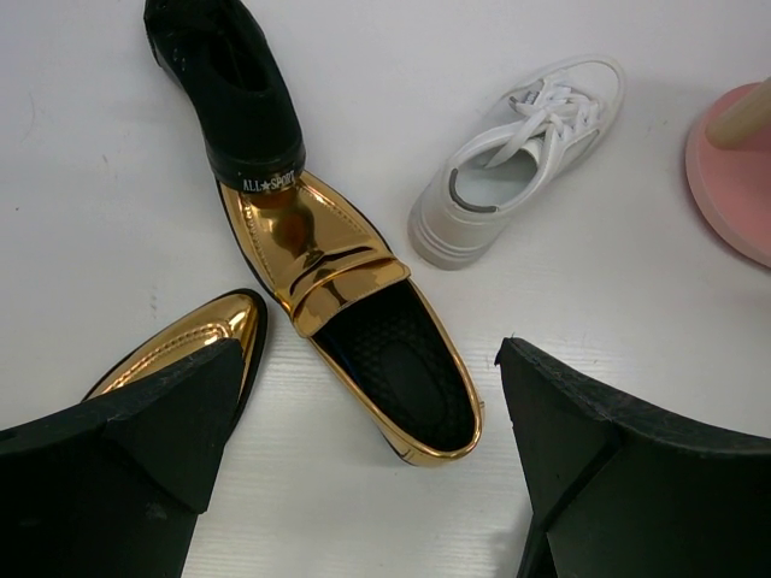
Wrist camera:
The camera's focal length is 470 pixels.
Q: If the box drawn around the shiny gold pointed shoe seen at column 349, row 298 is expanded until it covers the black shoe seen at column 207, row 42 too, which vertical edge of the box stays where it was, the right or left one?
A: right
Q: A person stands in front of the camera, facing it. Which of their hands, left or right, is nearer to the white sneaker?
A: left
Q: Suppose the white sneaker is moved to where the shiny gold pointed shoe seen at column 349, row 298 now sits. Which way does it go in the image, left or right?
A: left
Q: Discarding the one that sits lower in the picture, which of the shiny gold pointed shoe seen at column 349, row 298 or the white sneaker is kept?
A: the white sneaker
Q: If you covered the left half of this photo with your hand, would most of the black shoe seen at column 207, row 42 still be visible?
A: no
